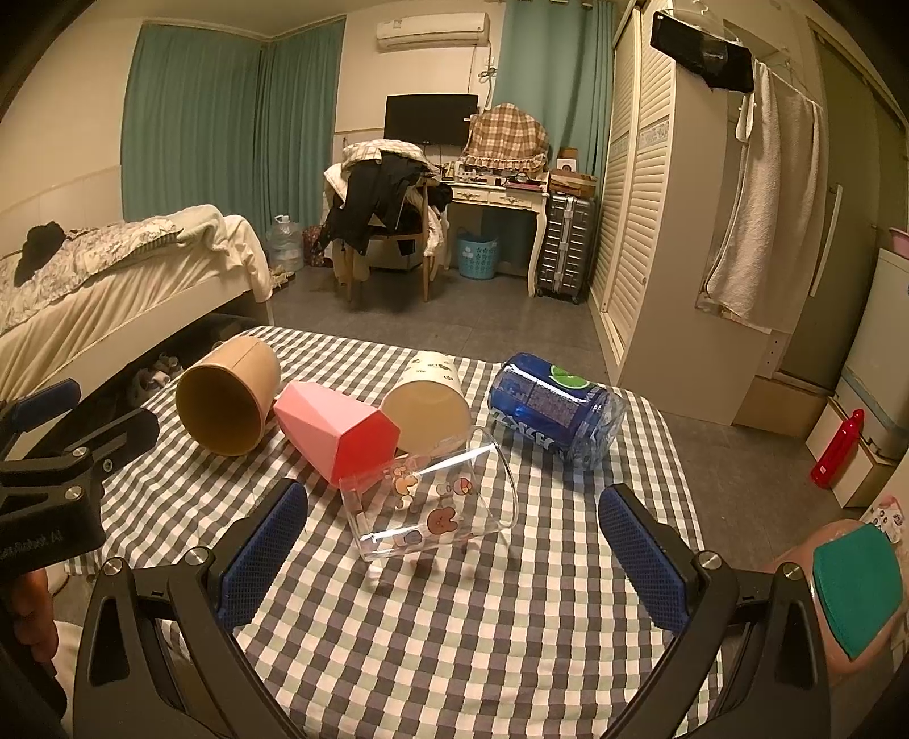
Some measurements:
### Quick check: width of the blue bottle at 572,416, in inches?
roughly 2.5 in

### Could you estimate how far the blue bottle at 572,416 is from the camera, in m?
roughly 0.261 m

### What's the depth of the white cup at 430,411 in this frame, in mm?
roughly 267 mm

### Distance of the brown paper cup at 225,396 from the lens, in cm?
roughly 29.7 cm

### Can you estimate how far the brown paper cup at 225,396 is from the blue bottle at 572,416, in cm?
roughly 32.3 cm

